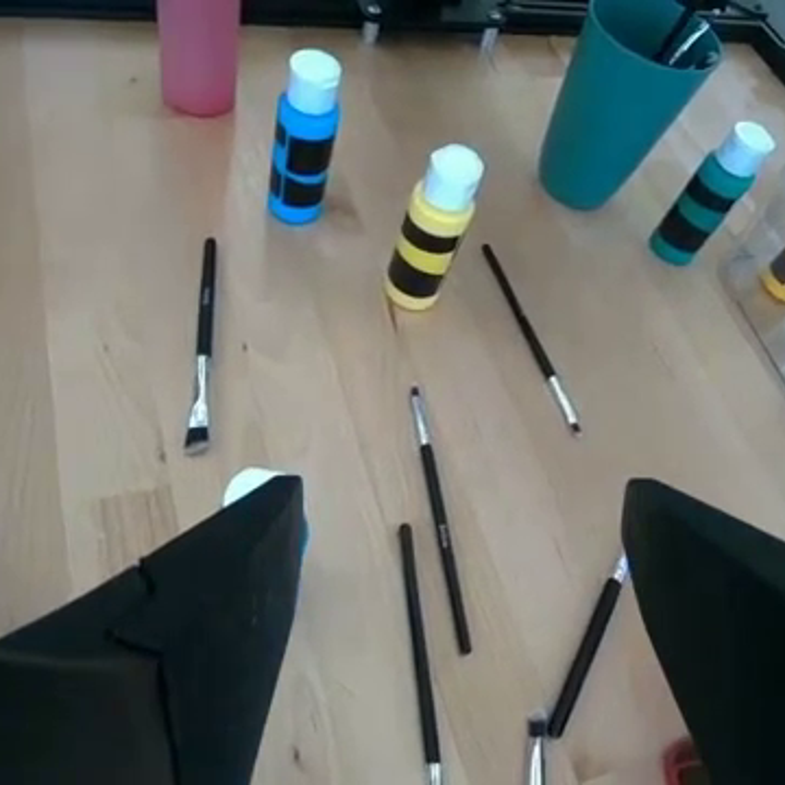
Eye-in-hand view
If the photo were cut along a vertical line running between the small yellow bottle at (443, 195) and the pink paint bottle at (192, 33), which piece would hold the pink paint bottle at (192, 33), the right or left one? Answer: Left.
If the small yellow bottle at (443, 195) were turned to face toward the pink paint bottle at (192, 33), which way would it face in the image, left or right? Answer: Left.
